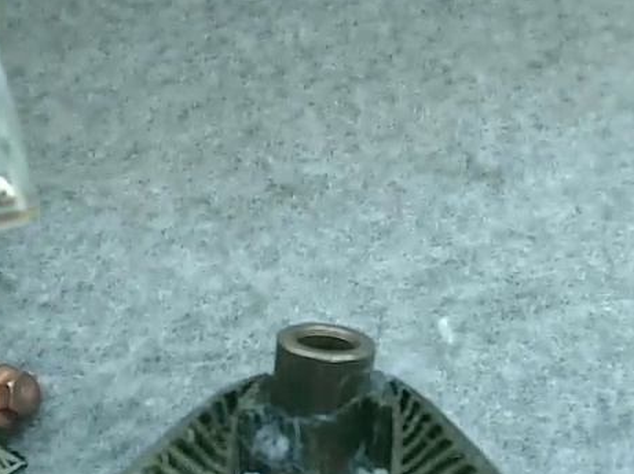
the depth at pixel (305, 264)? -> Around 0.218 m.
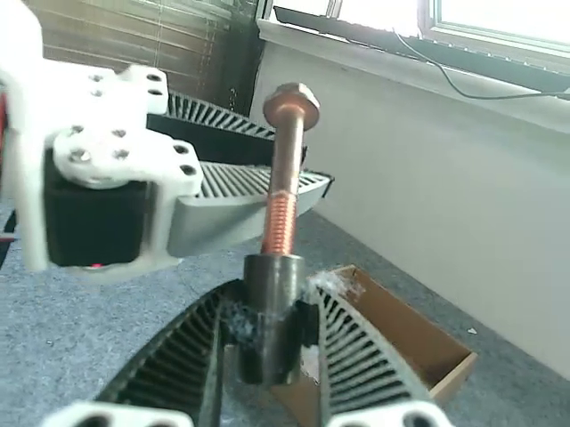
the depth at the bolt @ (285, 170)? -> Around 0.128 m.
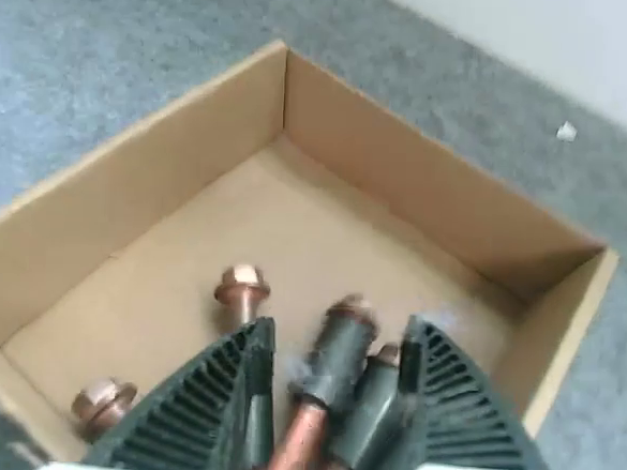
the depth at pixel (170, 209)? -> Around 0.203 m.
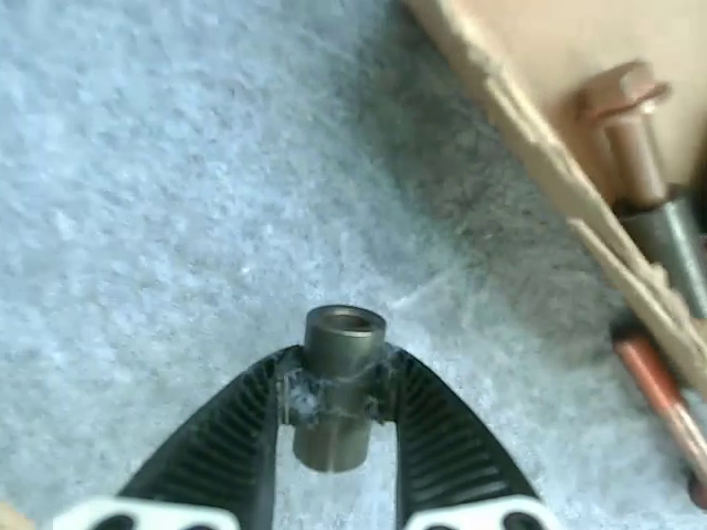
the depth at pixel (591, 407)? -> Around 0.159 m.
